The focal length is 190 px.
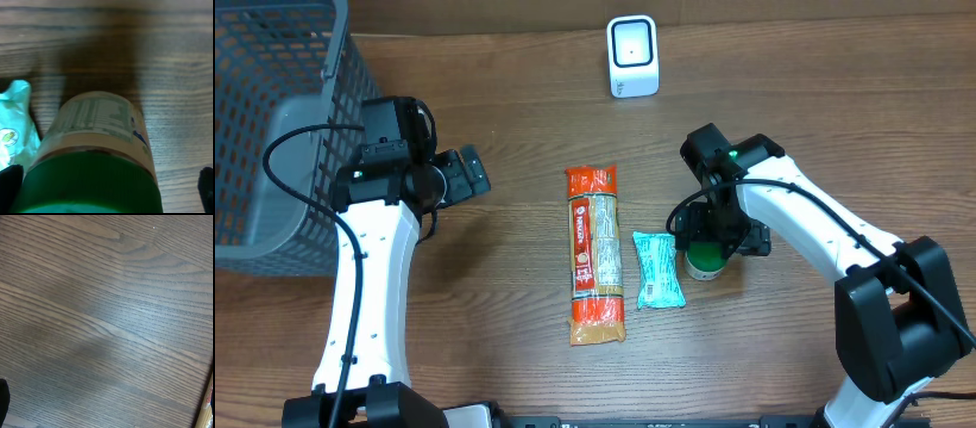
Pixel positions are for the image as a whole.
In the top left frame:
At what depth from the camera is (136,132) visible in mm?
98

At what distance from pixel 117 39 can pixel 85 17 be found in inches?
0.86

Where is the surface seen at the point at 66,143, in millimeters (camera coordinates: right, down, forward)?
(-17, 15, 81)

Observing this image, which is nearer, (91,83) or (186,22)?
(186,22)

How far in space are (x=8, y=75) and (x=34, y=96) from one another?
0.070 feet

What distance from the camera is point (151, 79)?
126 millimetres

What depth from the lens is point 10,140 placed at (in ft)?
0.39

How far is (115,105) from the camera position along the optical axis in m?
0.11

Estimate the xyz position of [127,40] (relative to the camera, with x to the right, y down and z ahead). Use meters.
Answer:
(0.013, -0.040, 0.115)

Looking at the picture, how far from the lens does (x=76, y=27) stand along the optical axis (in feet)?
0.37

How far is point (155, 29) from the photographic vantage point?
0.363 ft

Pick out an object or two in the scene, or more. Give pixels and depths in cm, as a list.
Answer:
- green lid (93, 180): 6.4 cm

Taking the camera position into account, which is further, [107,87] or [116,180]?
[107,87]

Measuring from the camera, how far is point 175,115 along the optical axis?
139 millimetres

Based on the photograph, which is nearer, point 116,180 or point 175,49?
point 116,180

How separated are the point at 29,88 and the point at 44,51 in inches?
1.03

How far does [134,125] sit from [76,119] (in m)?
0.03

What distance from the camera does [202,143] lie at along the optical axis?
0.15 metres
